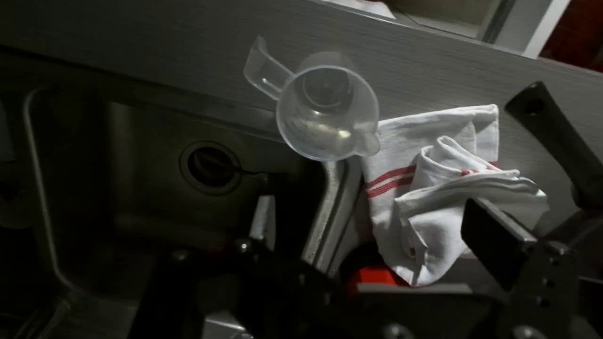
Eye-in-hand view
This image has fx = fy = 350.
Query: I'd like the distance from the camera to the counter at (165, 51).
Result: about 13.7 in
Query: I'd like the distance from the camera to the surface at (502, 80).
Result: about 13.1 in
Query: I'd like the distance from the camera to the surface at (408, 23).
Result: about 12.6 in
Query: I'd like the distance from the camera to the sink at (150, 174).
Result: about 25.8 in
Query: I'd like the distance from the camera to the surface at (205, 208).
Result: about 27.0 in
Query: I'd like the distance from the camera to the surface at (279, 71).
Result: about 10.3 in
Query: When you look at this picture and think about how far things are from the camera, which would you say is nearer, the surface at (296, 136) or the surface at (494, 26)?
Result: the surface at (296, 136)
